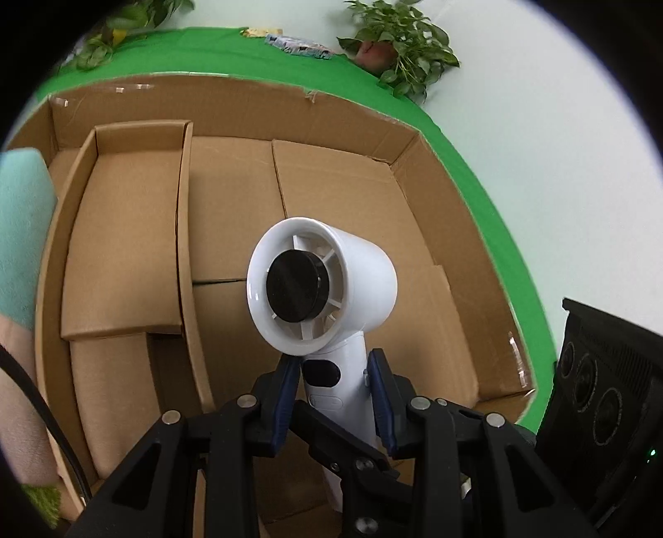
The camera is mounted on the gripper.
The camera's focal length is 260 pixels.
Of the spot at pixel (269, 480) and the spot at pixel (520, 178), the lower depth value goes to the spot at pixel (269, 480).
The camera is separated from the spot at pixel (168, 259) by 11 centimeters.
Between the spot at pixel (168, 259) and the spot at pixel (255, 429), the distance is 9 centimeters.
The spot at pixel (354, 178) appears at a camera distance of 29 centimeters.
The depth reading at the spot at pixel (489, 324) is 24 centimeters.
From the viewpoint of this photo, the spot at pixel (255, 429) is 7 centimeters away.
